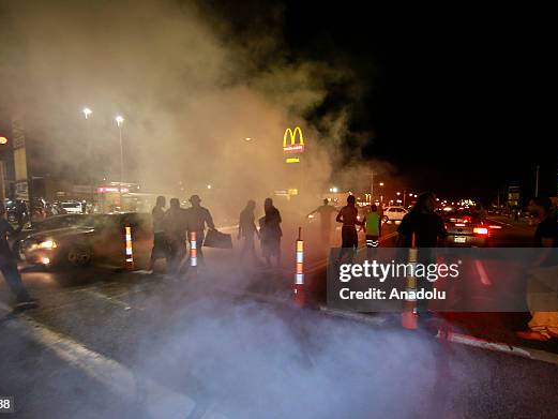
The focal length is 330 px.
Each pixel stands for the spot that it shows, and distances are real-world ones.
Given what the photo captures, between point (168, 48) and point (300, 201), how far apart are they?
12.7m

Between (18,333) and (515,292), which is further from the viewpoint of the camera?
(515,292)

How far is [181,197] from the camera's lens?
14.8 m

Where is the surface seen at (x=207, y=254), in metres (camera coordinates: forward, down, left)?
(7.75, 1.05, 1.68)

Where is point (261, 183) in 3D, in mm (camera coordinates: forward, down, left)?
(16199, -1248, 845)

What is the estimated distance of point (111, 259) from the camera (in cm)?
641

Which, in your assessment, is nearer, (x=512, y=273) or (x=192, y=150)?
(x=512, y=273)

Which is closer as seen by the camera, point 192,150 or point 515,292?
point 515,292

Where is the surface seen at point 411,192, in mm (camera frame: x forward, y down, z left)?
(78480, -3969, -30712)

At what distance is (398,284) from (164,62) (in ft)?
16.0

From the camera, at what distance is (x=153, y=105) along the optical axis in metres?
5.99

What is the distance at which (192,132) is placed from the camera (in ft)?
23.8

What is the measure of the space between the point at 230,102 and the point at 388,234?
8.22 meters

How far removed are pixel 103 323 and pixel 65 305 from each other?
2.81ft

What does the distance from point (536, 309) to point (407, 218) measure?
141 cm

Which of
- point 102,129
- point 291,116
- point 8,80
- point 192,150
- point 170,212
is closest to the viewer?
point 8,80

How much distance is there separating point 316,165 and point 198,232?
10321 mm

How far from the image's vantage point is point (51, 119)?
18.2 feet

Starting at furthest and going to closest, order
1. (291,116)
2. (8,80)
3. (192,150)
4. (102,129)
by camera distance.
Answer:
(291,116) > (192,150) > (102,129) > (8,80)

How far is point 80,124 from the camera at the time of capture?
20.2 ft

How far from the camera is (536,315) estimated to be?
3268 millimetres

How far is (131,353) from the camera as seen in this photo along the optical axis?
267cm

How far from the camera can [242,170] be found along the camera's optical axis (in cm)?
1404
